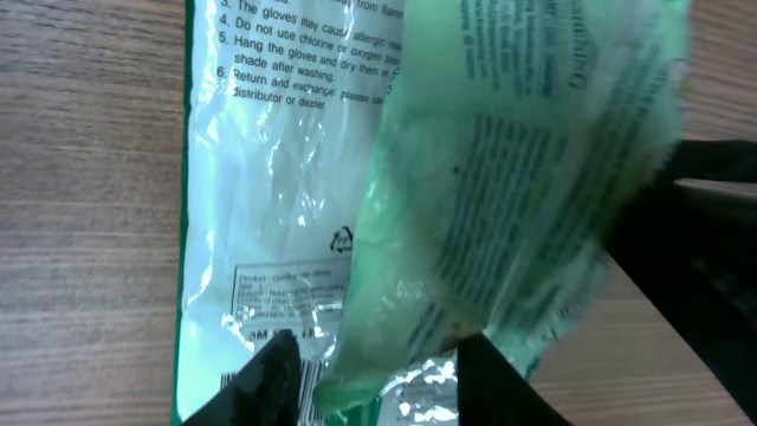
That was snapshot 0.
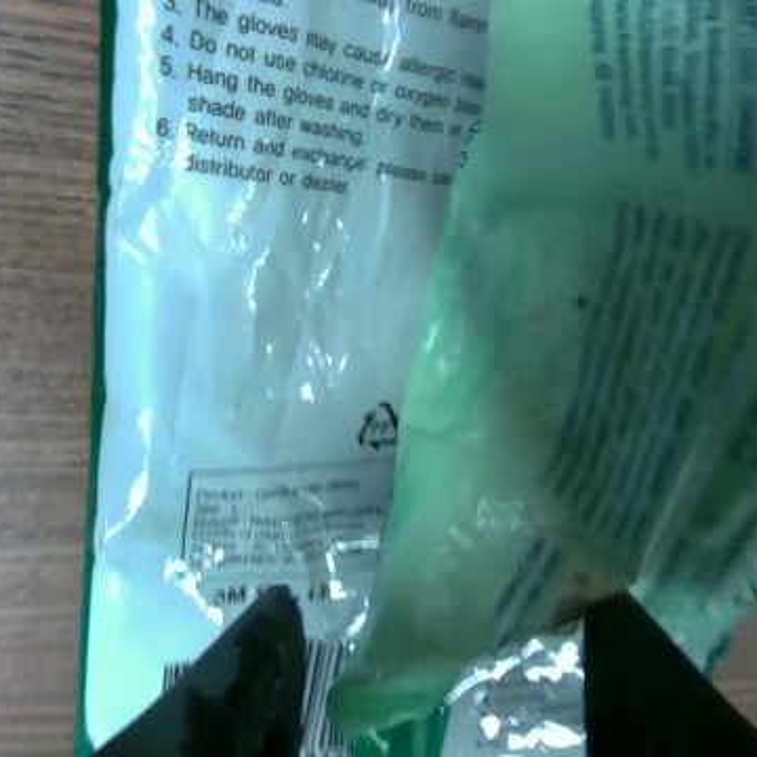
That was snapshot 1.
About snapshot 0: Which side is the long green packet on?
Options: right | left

right

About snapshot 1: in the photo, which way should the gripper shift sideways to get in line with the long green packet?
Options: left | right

right

